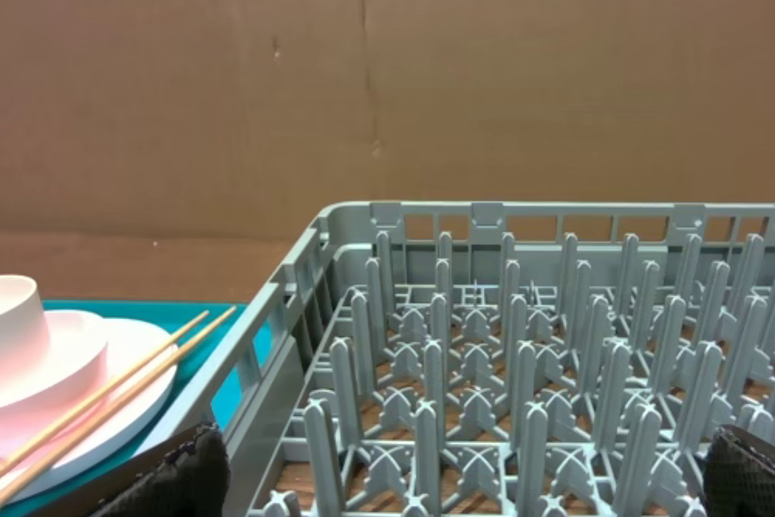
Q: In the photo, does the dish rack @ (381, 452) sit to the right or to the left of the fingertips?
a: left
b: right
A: a
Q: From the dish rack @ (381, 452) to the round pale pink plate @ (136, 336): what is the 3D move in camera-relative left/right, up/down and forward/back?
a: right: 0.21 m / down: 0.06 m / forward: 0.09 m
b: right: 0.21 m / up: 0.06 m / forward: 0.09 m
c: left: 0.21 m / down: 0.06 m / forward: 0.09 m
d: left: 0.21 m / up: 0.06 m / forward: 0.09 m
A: d
